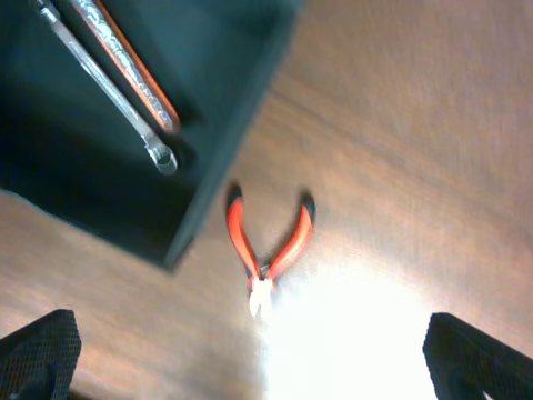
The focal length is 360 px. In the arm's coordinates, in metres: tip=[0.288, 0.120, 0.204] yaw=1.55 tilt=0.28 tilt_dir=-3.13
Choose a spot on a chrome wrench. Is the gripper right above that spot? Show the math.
Chrome wrench: at (161, 155)
Spot straight below the gripper: (254, 201)
Error right in the picture ≈ -0.078 m
Error up in the picture ≈ 0.039 m
Picture right, in the arm's axes = (cos(yaw), sin(yaw)) = (cos(1.55), sin(1.55)) = (0.021, 1.000)
Picture up, in the arm's axes = (-sin(yaw), cos(yaw)) = (-1.000, 0.021)
Move = error right × picture right + error up × picture up = -0.078 × (0.021, 1.000) + 0.039 × (-1.000, 0.021) = (-0.041, -0.077) m
New position = tip + move = (0.288, 0.120) + (-0.041, -0.077) = (0.247, 0.043) m
Length of the move = √((-0.041)² + (-0.077)²) = 0.087 m
Lined up (within 0.02 m)? 0.087 ≥ 0.02, so no
